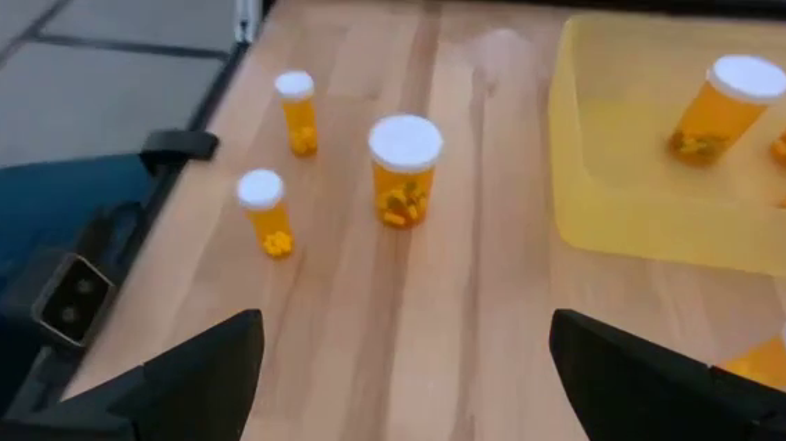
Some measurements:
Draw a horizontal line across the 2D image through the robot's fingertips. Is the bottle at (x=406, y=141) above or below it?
The bottle at (x=406, y=141) appears above the robot's fingertips in the 2D image.
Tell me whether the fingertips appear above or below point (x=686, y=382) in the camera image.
In the camera image, the fingertips are above point (x=686, y=382).
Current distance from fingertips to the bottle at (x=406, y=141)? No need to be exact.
About 0.18 meters from the bottle at (x=406, y=141).
